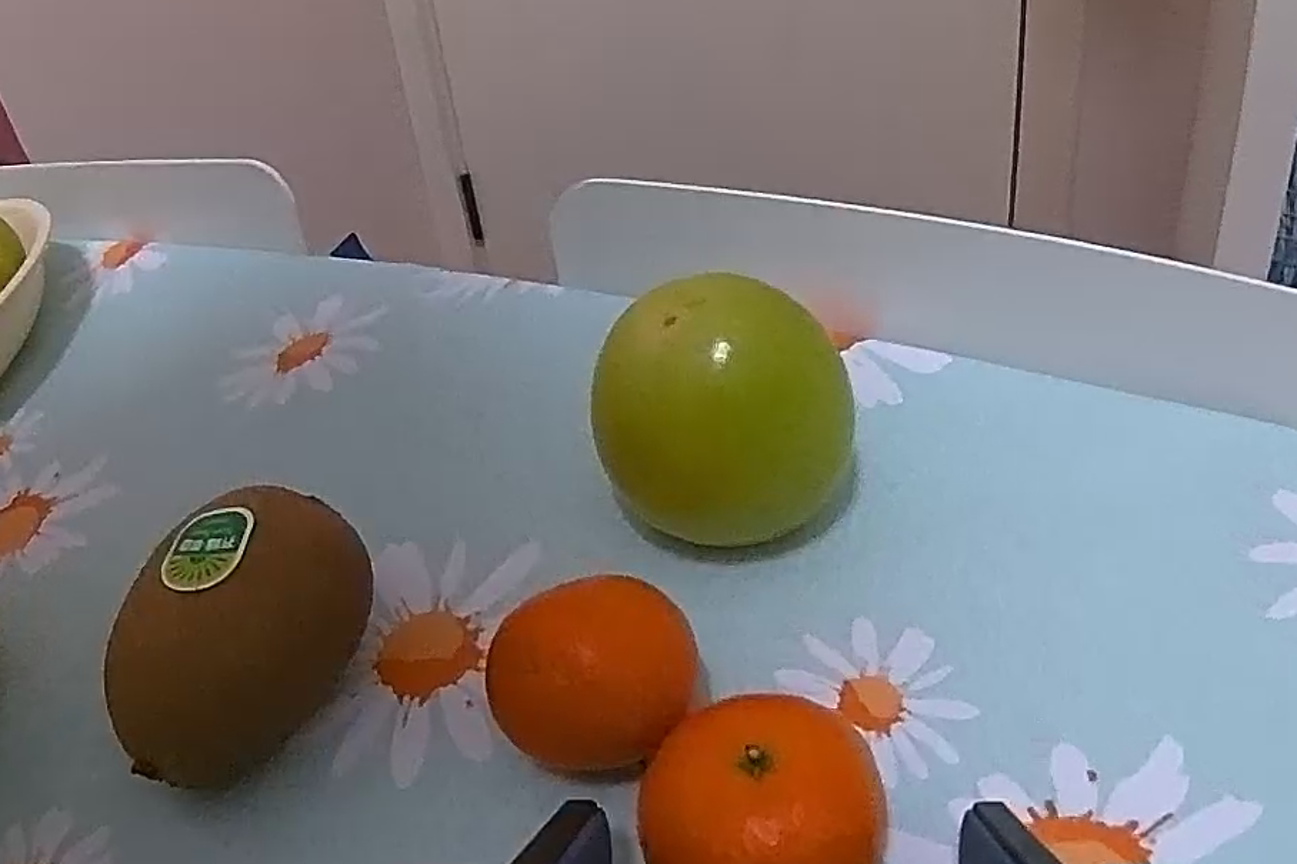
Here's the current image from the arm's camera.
Find the true width of the green apple.
A. 3.2 cm
B. 5.2 cm
-> B
In this picture, how far from the camera is the green apple?
A. 13.0 cm
B. 19.4 cm
C. 28.8 cm
-> B
Which one is more distant from the lens: the small mandarin or the kiwi?
A. the kiwi
B. the small mandarin
-> A
